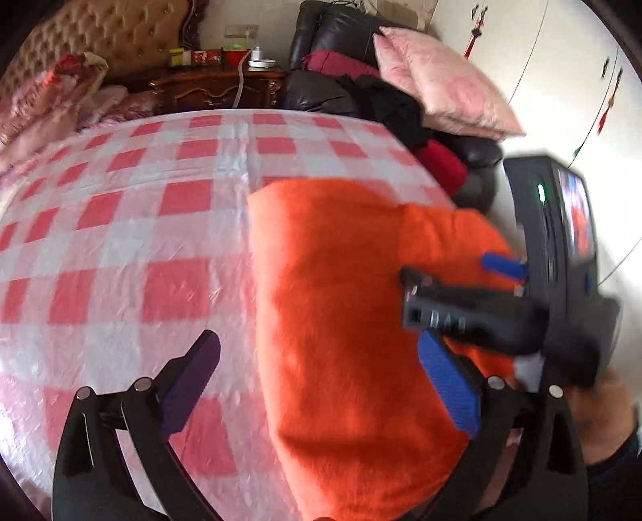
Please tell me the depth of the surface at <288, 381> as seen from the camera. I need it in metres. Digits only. 0.130
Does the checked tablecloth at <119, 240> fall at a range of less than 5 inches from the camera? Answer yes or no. No.
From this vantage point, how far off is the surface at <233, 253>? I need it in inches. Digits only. 7.9
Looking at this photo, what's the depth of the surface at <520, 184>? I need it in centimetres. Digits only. 8.7
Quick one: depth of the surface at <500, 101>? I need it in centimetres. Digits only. 60.7
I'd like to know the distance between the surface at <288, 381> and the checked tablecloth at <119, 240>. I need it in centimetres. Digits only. 20.2
